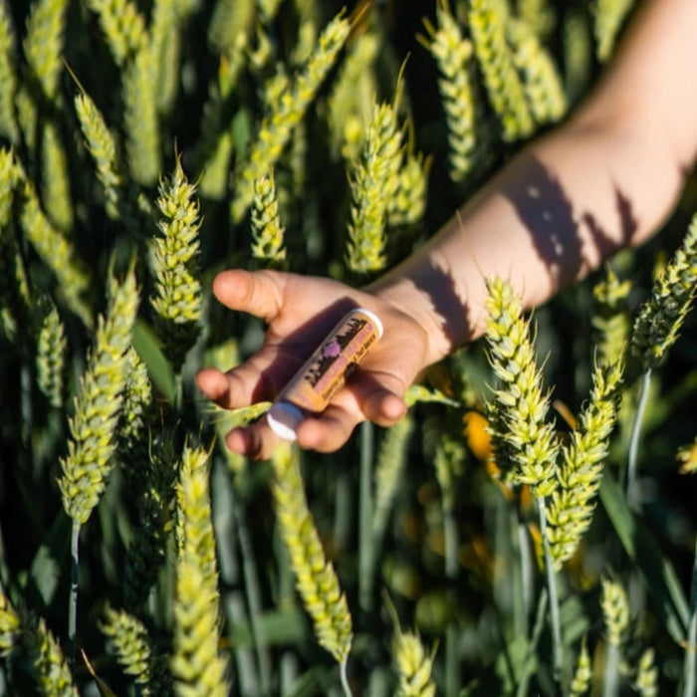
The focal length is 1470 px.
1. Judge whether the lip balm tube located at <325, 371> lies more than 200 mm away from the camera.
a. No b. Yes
b
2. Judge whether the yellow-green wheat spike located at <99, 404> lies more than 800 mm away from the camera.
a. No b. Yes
a
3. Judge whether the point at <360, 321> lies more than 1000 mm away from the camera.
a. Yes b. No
b
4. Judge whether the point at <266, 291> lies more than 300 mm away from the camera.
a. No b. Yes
b
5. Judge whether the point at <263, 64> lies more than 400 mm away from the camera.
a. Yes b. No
a
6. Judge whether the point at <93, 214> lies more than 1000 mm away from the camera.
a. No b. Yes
a
